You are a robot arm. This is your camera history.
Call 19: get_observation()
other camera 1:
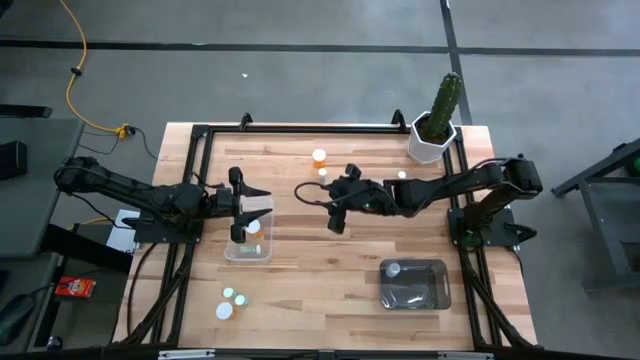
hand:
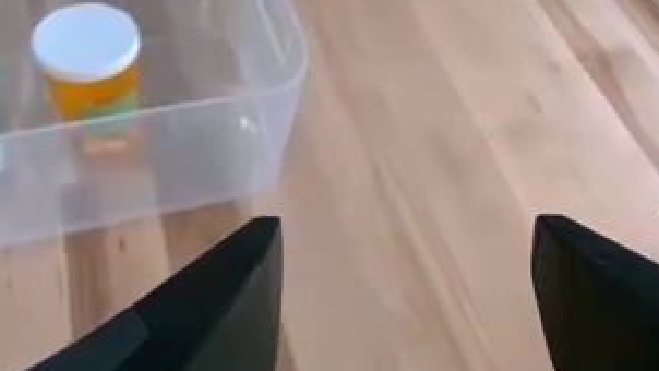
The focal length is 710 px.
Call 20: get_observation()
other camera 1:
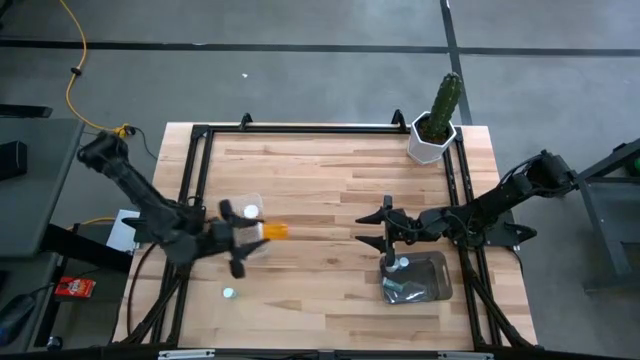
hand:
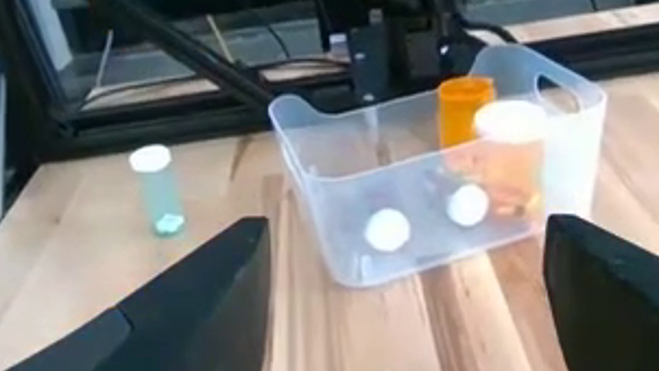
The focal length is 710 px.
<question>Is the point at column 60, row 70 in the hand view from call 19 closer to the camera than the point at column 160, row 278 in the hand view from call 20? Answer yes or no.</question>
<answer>No</answer>
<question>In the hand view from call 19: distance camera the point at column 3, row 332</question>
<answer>~0.300 m</answer>
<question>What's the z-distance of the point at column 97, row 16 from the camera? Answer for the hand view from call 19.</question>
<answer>~0.316 m</answer>
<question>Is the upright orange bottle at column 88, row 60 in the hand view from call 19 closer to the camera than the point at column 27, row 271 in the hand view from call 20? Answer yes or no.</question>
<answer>Yes</answer>
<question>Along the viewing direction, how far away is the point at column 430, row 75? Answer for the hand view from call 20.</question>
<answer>~0.619 m</answer>
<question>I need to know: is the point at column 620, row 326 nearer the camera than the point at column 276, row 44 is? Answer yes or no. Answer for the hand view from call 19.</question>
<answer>Yes</answer>
